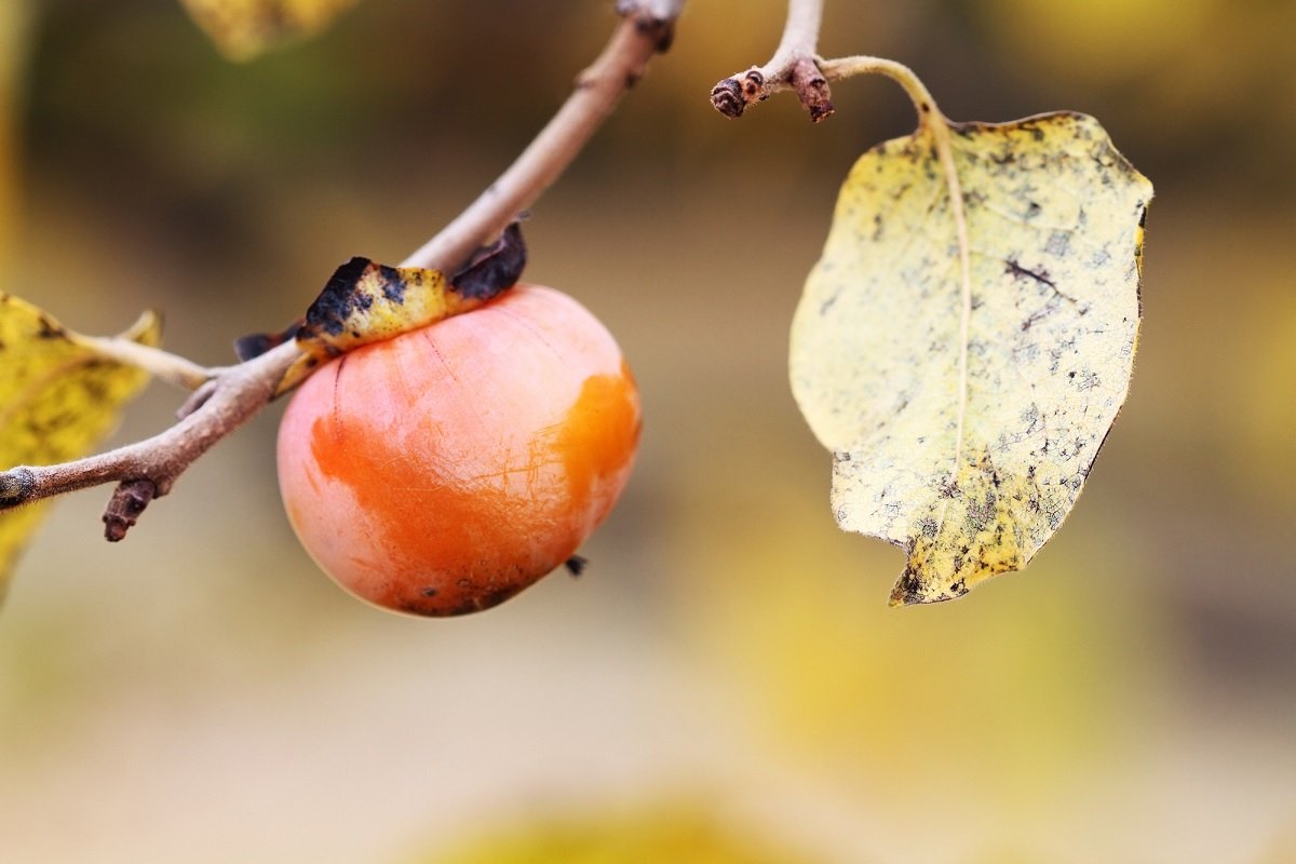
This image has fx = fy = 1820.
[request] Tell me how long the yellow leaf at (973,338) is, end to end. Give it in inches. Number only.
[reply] 2.8
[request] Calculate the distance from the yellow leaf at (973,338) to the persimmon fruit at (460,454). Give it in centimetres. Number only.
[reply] 7.6
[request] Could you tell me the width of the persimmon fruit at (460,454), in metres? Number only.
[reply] 0.053
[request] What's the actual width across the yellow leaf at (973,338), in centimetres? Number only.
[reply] 4.9
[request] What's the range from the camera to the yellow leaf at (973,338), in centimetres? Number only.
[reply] 26.4
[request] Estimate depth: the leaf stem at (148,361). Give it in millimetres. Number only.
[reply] 290
